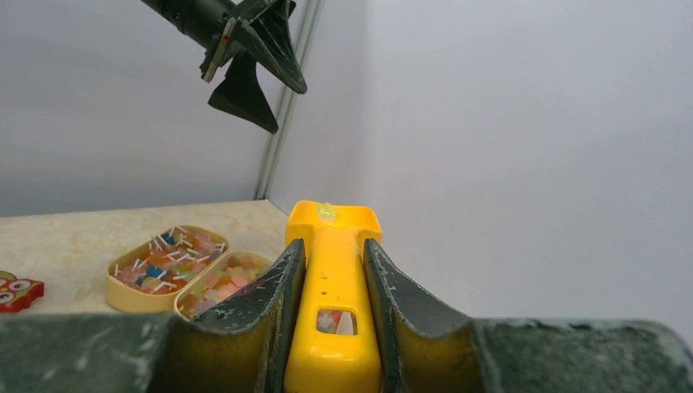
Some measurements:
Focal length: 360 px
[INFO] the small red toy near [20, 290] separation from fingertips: 446 mm.
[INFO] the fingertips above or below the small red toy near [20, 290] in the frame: Above.
